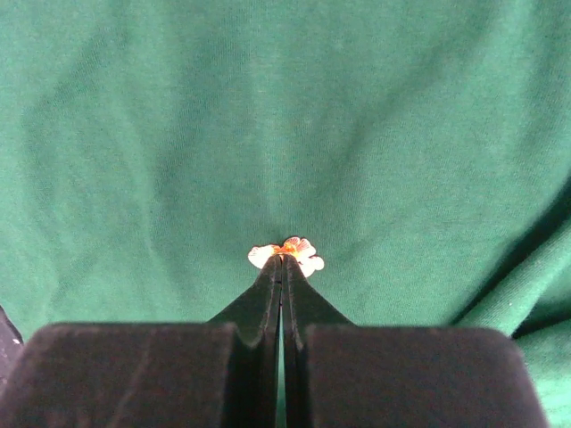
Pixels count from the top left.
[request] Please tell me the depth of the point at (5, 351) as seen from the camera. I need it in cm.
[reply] 21.9
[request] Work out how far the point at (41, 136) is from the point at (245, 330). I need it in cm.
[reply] 12.0
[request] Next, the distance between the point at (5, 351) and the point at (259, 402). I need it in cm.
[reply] 24.1
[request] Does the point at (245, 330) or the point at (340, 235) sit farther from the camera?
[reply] point at (340, 235)
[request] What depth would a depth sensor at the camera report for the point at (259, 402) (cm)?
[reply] 5.9
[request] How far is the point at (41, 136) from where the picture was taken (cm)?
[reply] 13.5
